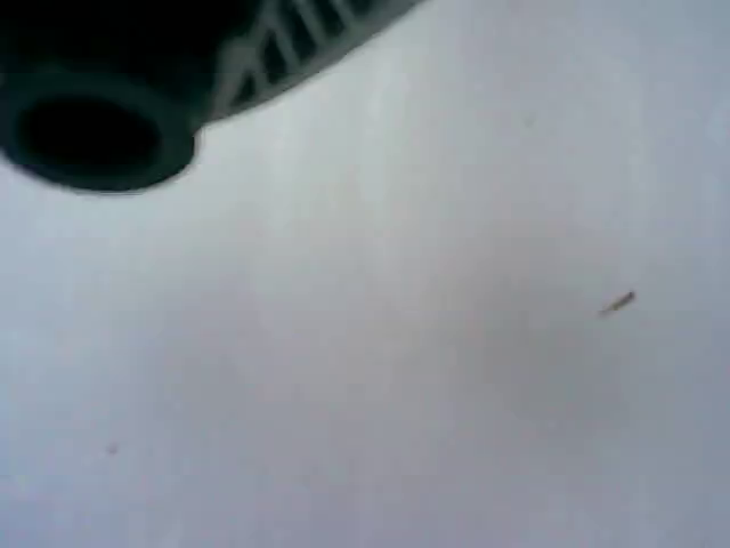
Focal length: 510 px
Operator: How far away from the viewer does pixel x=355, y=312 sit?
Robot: 20 centimeters
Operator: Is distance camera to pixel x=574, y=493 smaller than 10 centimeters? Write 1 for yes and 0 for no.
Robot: 0
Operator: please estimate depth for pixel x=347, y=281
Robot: 20 centimeters
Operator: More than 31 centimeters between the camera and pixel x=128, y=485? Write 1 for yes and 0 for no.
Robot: 0
